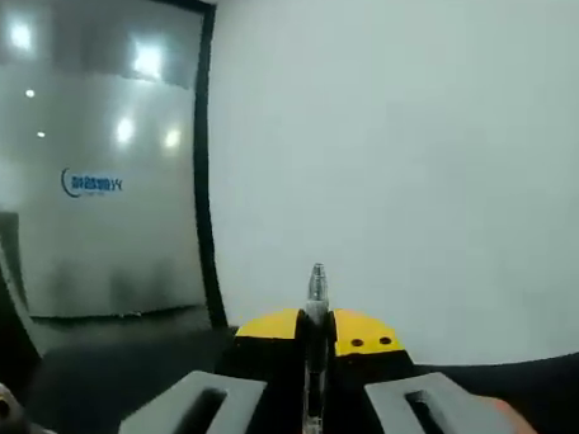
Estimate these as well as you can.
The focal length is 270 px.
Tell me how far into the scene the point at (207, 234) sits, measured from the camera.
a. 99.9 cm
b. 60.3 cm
a.
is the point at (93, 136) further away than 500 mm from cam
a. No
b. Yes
b.
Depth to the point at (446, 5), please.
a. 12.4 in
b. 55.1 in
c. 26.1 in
a.
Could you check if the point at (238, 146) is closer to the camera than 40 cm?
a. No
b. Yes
a.
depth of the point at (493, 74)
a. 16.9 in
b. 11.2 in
b.
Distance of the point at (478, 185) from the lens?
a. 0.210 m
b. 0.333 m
b.
